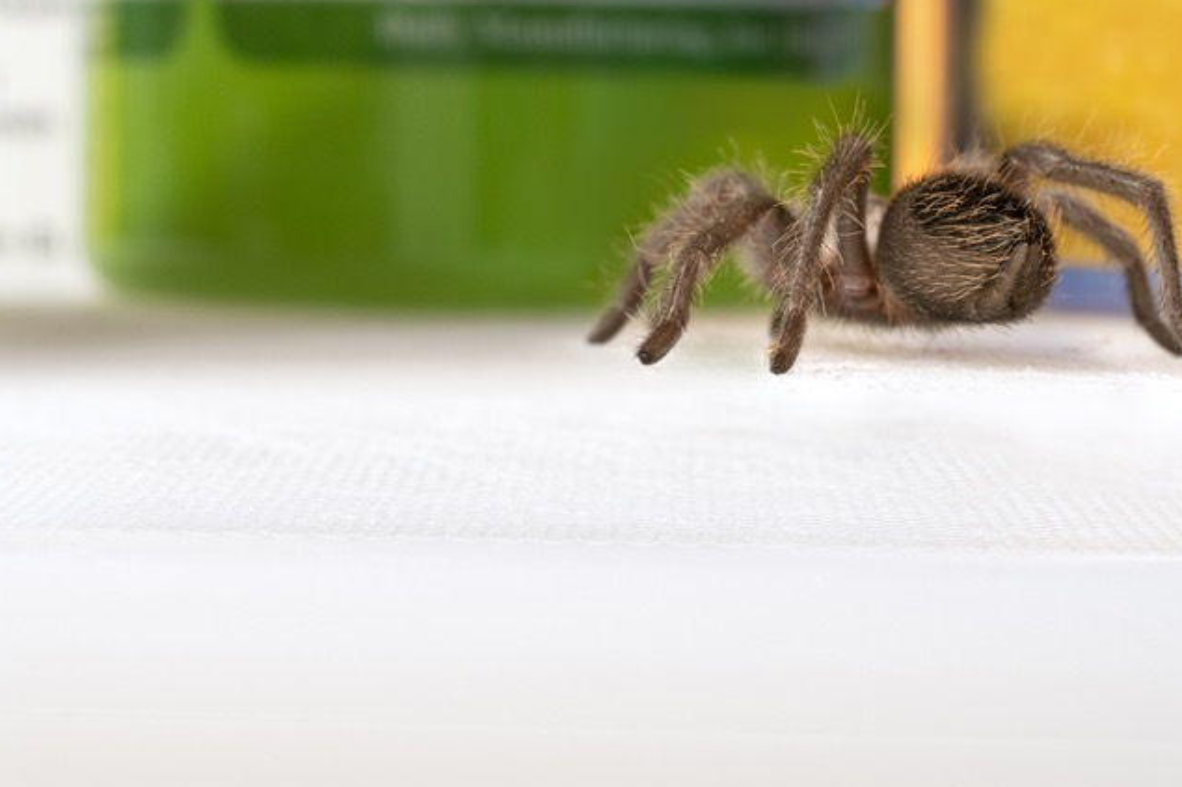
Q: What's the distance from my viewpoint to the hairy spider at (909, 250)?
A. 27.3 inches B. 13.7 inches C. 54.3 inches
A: B.
